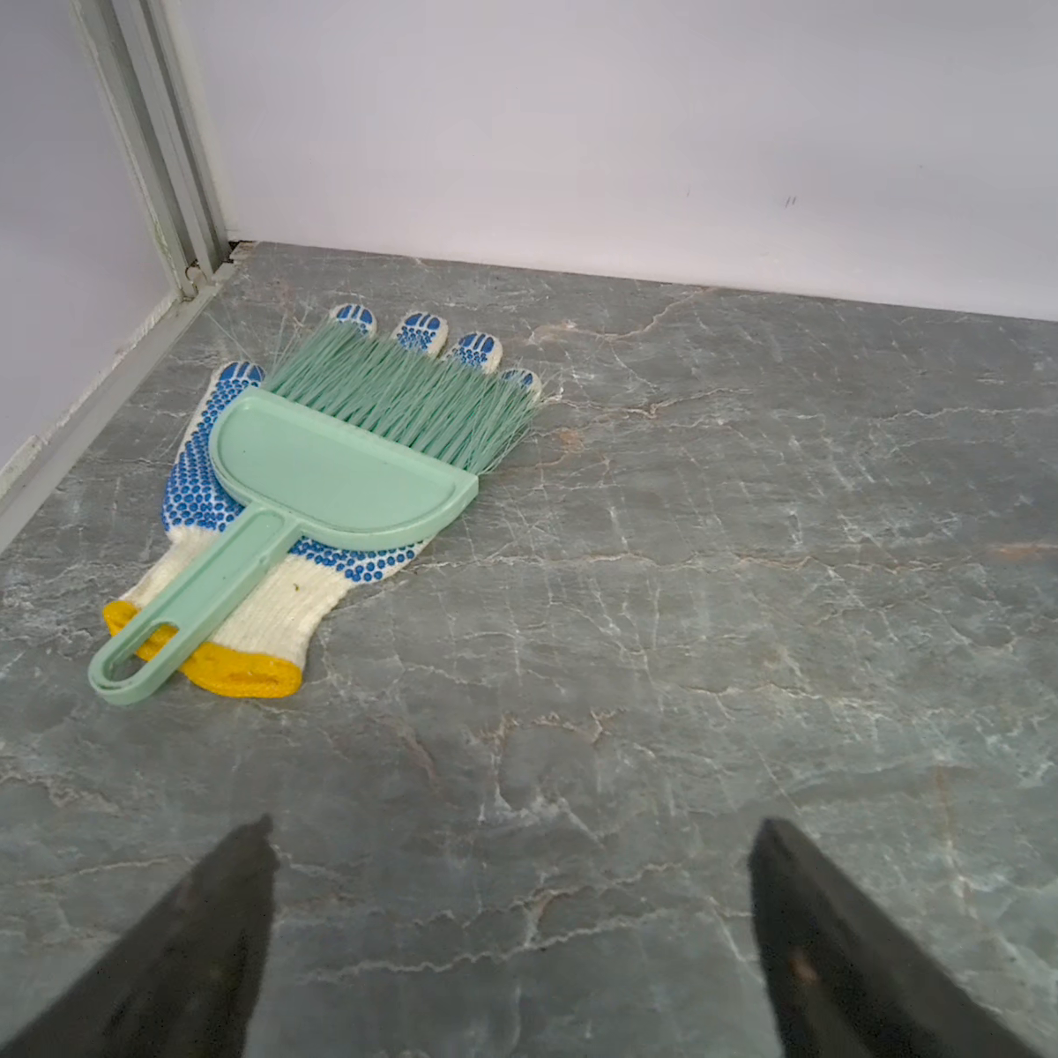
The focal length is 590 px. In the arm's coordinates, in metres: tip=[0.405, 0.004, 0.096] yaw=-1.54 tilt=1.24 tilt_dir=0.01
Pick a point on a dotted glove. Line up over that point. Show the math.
Dotted glove: at (286, 606)
Where the gripper would land: (486, 963)
Offset right in the image ≈ -0.073 m
Offset up in the image ≈ 0.099 m
Image right, in the arm's axes = (cos(yaw), sin(yaw)) = (cos(-1.54), sin(-1.54)) = (0.031, -1.000)
Image up, in the arm's axes = (-sin(yaw), cos(yaw)) = (1.000, 0.031)
Move = offset right × image right + offset up × image up = -0.073 × (0.031, -1.000) + 0.099 × (1.000, 0.031) = (0.097, 0.076) m
Target = tip + move = (0.405, 0.004) + (0.097, 0.076) = (0.502, 0.080) m
Length of the move = √(0.097² + 0.076²) = 0.123 m
Already lined up (within 0.02 m)? 0.123 ≥ 0.02, so no
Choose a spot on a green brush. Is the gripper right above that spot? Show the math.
Green brush: at (342, 478)
Where the gripper would land: (486, 963)
Offset right in the image ≈ -0.061 m
Offset up in the image ≈ 0.154 m
Image right, in the arm's axes = (cos(yaw), sin(yaw)) = (cos(-1.54), sin(-1.54)) = (0.031, -1.000)
Image up, in the arm's axes = (-sin(yaw), cos(yaw)) = (1.000, 0.031)
Move = offset right × image right + offset up × image up = -0.061 × (0.031, -1.000) + 0.154 × (1.000, 0.031) = (0.152, 0.066) m
Target = tip + move = (0.405, 0.004) + (0.152, 0.066) = (0.557, 0.070) m
Length of the move = √(0.152² + 0.066²) = 0.166 m
Lined up (within 0.02 m)? 0.166 ≥ 0.02, so no
